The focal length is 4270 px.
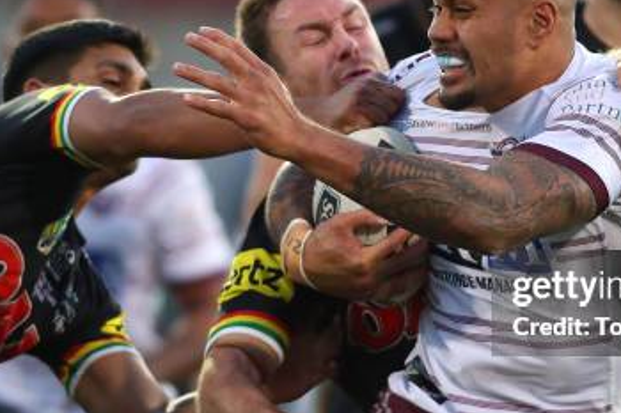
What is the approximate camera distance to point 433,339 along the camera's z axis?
1097 centimetres

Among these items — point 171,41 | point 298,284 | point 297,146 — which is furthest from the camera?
point 171,41

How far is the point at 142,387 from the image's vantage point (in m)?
12.8

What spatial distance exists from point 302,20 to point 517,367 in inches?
78.6

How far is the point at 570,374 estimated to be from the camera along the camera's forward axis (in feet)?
35.2

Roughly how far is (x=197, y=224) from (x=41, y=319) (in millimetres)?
5546

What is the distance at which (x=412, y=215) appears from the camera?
10.1 metres

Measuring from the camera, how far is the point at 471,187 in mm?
10073

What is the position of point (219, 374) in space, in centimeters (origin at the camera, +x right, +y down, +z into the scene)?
(-24, 44, 1124)

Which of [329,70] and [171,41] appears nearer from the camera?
[329,70]

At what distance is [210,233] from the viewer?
17731 mm

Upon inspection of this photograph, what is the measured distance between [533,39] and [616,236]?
544 millimetres

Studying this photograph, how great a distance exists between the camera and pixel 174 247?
17.6m

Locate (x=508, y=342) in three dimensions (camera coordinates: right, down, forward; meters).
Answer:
(0.49, 0.34, 10.68)

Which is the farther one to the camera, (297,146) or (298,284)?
(298,284)

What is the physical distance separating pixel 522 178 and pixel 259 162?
16.3ft

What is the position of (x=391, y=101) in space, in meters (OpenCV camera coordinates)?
(0.21, -0.28, 11.25)

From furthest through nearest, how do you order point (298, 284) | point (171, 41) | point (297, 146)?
point (171, 41)
point (298, 284)
point (297, 146)

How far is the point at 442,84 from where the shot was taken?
430 inches

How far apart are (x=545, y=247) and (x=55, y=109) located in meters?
1.31

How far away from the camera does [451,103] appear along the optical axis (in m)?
10.9

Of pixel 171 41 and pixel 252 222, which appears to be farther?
pixel 171 41

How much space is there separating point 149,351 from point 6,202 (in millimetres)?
6400
